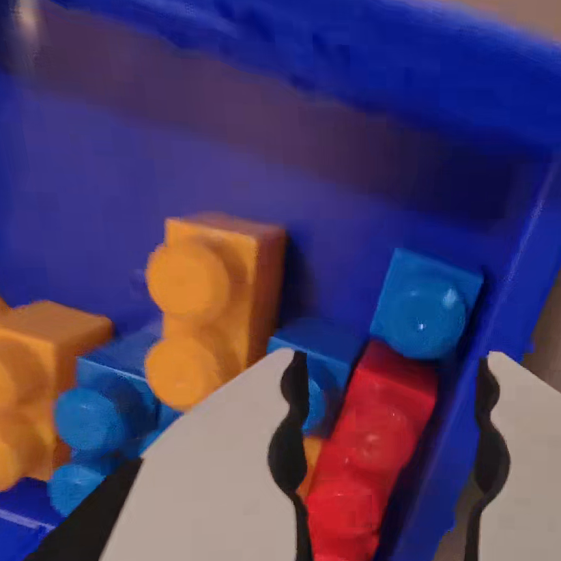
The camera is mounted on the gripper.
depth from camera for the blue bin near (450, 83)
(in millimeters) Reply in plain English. 143 millimetres or so.
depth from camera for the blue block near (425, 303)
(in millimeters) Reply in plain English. 163 millimetres or so.
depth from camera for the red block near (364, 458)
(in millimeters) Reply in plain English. 175 millimetres or so.
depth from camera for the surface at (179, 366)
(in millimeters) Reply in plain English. 191 millimetres or so.
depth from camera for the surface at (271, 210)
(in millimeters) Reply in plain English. 233 millimetres or so.
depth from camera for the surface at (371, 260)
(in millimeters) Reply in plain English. 223 millimetres or so.
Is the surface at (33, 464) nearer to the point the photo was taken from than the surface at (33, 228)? Yes.
